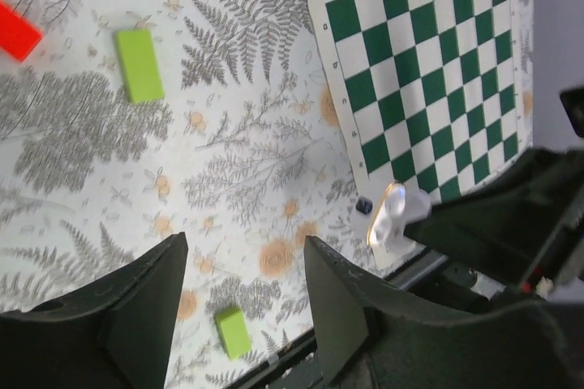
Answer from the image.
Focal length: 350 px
Q1. What depth would a depth sensor at the camera report for the lime-green block at (x=134, y=40)? Tell me briefly.
A1. Around 251 mm.

Q2. What depth would a depth sensor at the camera report for the red block at (x=19, y=40)? Tell me briefly.
A2. Around 222 mm.

Q3. In which lateral direction, left or right, does the lime-green block at (x=134, y=40) sit relative to the gripper? Tell me briefly.
A3. I'm going with left.

Q4. distance left right from fingers to the red block at (x=19, y=40)? Tell me briefly.
A4. Maybe 146 mm to the left.

